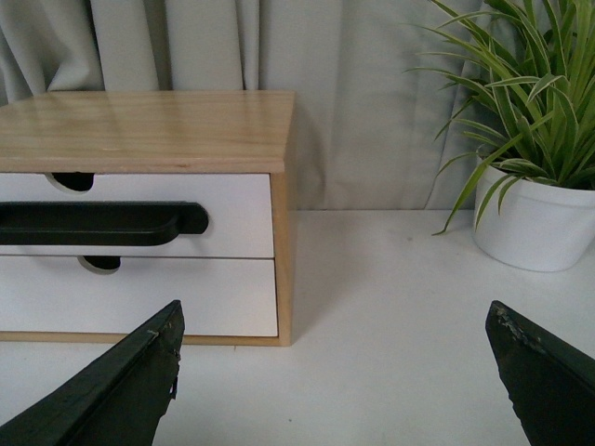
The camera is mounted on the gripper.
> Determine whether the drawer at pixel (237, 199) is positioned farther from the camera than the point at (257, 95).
No
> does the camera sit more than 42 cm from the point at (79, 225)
No
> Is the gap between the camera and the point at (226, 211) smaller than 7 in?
No
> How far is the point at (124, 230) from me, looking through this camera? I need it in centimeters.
27.8 cm
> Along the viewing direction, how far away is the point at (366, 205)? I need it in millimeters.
626 mm
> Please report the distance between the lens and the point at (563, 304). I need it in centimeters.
43.7 cm
